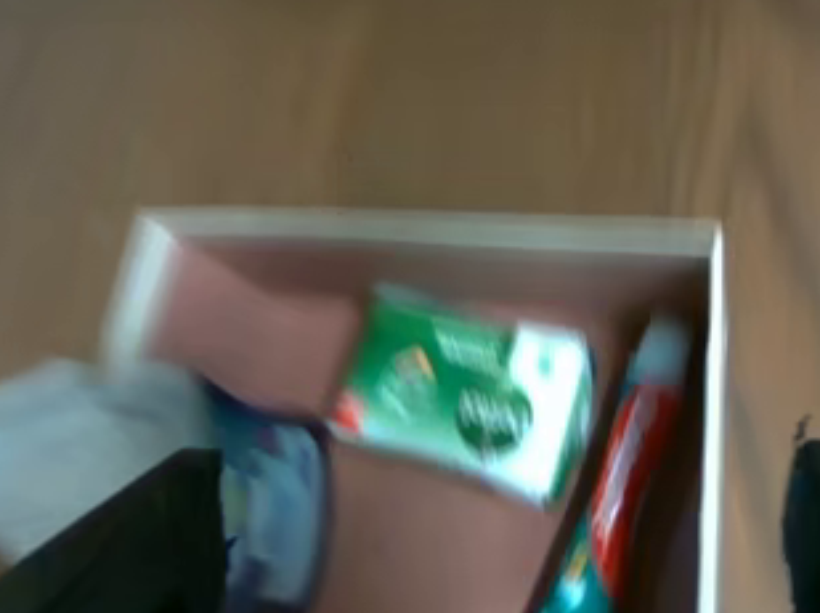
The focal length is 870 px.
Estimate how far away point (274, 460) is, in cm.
29.0
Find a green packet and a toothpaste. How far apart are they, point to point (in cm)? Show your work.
Green packet: at (465, 396), depth ≈ 30.6 cm
Toothpaste: at (590, 585), depth ≈ 28.1 cm
Difference in the image plane ≈ 6.9 cm
Depth difference = 30.6 - 28.1 = 2.5 cm
Straight-line distance = sqrt(difference in the image plane^2 + depth difference^2) = sqrt(6.9^2 + 2.5^2) = 7.3 cm
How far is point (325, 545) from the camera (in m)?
0.321
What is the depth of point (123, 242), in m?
0.411
